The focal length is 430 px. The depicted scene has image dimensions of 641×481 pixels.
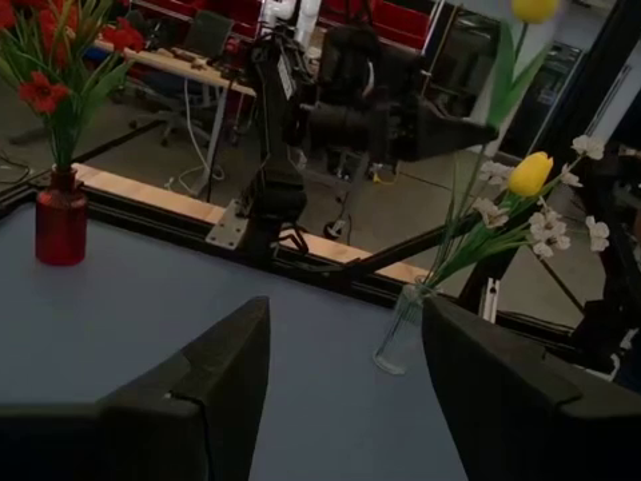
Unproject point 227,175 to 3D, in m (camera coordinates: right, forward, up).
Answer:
(-0.694, 3.220, 0.483)

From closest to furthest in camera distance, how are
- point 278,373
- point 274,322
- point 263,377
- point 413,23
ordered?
point 263,377 → point 278,373 → point 274,322 → point 413,23

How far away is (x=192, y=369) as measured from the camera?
2.63 inches

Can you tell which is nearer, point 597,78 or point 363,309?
point 597,78

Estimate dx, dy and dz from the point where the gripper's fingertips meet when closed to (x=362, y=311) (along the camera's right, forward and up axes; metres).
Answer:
(0.058, 0.576, -0.093)

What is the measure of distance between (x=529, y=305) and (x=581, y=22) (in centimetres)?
323.8

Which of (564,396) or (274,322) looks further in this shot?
(274,322)

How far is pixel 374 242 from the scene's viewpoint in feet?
9.765

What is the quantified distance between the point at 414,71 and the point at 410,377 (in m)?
0.384

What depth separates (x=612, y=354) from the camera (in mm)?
742

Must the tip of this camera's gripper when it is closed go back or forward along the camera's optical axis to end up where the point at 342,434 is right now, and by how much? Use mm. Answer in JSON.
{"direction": "forward", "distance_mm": 354}

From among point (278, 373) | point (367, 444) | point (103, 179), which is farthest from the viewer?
point (103, 179)

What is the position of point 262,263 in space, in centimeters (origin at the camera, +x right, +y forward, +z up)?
(-9.5, 70.2, -3.8)

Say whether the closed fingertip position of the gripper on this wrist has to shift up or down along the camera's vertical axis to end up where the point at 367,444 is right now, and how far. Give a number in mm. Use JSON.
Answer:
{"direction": "down", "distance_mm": 198}

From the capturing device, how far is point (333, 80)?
49.7 centimetres

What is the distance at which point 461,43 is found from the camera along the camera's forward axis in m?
4.593

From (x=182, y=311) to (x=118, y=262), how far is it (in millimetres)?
134

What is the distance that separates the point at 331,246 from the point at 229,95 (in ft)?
7.734

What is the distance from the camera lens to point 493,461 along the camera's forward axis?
0.075 metres

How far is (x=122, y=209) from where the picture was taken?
0.712 m

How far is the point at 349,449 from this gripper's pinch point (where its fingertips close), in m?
0.393

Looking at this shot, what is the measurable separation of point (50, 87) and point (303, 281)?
447mm

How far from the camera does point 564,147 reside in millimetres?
589

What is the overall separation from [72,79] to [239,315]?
45.5 centimetres

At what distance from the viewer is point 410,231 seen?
131.79 inches

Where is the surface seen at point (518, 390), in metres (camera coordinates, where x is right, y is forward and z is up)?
(0.031, 0.067, -0.023)
